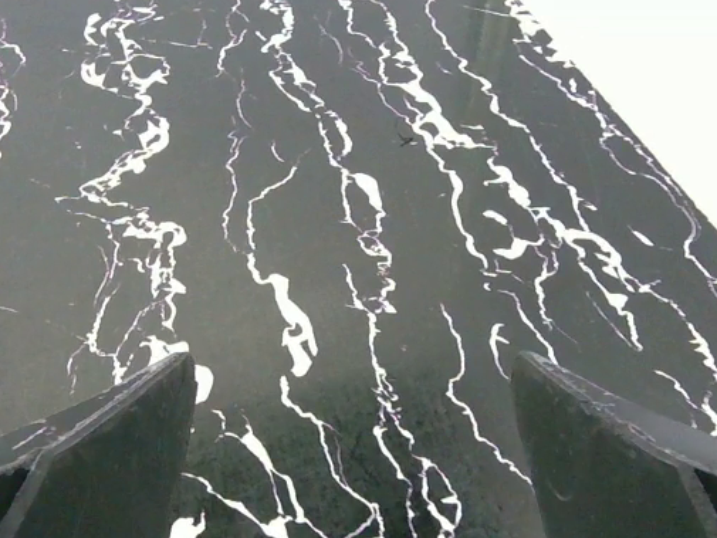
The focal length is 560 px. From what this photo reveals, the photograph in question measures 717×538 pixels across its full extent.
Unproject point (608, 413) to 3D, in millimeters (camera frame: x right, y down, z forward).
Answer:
(44, 26, 98)

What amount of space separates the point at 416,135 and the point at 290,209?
0.084m

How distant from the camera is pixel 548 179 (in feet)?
0.946

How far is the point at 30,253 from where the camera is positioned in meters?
0.267

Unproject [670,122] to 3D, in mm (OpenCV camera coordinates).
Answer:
(174, -81, 312)

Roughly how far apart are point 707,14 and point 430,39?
0.596 ft

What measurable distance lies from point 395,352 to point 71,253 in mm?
163

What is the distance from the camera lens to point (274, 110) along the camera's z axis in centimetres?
32.3

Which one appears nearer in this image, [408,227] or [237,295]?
[237,295]

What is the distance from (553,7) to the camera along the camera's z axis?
37.8cm

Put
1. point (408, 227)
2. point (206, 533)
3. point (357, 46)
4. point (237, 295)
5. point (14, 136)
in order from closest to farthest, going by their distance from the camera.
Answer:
1. point (206, 533)
2. point (237, 295)
3. point (408, 227)
4. point (14, 136)
5. point (357, 46)

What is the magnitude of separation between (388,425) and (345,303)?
0.059m

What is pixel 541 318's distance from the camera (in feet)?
0.795

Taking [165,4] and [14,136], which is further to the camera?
[165,4]

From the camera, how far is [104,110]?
325mm

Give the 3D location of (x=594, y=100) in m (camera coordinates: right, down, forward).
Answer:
(0.135, -0.097, 0.322)

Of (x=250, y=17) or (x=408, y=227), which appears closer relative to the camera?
(x=408, y=227)

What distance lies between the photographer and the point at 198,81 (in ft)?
1.109

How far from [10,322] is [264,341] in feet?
0.382

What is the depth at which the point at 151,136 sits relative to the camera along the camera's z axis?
0.312 metres

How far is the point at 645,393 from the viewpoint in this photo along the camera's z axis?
0.222 metres

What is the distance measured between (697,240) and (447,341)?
0.134 meters

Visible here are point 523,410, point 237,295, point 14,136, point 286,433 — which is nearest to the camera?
point 523,410
